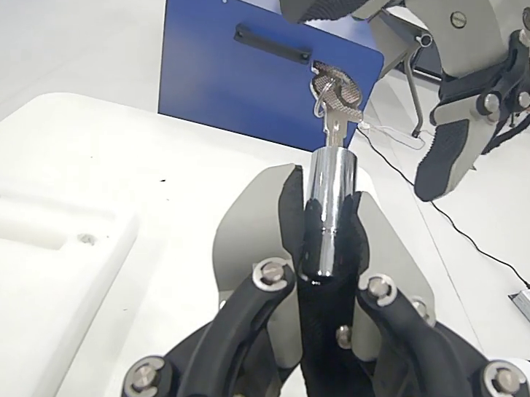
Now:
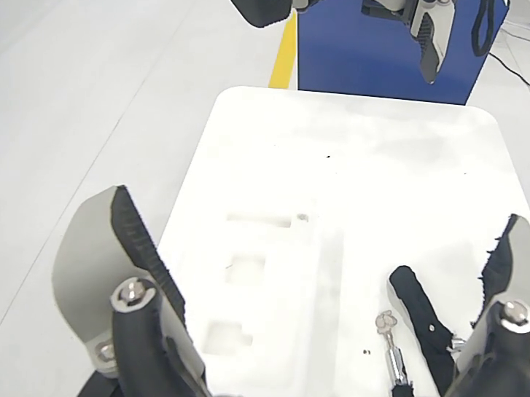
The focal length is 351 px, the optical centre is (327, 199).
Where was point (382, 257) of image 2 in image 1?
[202, 308]
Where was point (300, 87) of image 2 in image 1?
[160, 110]
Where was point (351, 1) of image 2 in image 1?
[223, 24]
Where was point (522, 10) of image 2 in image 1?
[403, 122]
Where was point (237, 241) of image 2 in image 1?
out of view
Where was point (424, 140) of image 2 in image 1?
hidden
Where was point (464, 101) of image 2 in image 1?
hidden
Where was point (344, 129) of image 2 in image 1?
[195, 156]
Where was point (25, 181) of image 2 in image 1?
out of view
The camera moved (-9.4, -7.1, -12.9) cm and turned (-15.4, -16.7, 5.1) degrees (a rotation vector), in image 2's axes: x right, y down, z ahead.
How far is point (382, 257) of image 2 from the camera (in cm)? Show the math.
Same point in image 1: (202, 308)
Lens distortion: small
With the camera's turn undone = (202, 308) rotated by (15.4, 16.7, -5.1) degrees = (318, 212)
Parallax in x = 318 - 382 = -64 px
Pixels from centre = 318 - 327 = -9 px
Depth = (focal length * move right - pixels from centre * move ahead) / parallax = (351 * (-9.4) - (-9) * (-12.9)) / (-64) = (-3299.4 - 116.1) / (-64) = -3415.5 / (-64) = 53.4 cm
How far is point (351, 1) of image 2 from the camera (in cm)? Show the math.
Same point in image 1: (223, 24)
Lens distortion: small
With the camera's turn undone = (223, 24) rotated by (15.4, 16.7, -5.1) degrees = (298, -94)
Parallax in y = -94 - 1 = -95 px
Pixels from centre = -94 - 199 = -293 px
Depth = (focal length * move down - pixels from centre * move ahead) / parallax = (351 * (-7.1) - (-293) * (-12.9)) / (-95) = (-2492.1 - 3779.7) / (-95) = -6271.8 / (-95) = 66.0 cm
